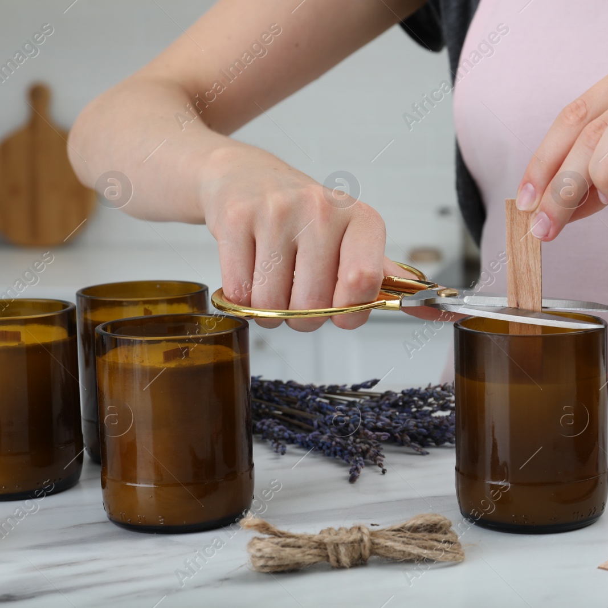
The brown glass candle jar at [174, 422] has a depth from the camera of 615 mm.
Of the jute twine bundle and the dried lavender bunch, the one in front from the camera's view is the jute twine bundle.
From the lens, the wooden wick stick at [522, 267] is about 638 mm away.
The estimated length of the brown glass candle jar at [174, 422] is 109 mm.
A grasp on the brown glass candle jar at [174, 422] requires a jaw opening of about 75 mm.
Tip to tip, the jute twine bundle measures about 99 mm.
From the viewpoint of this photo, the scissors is 658 mm away.
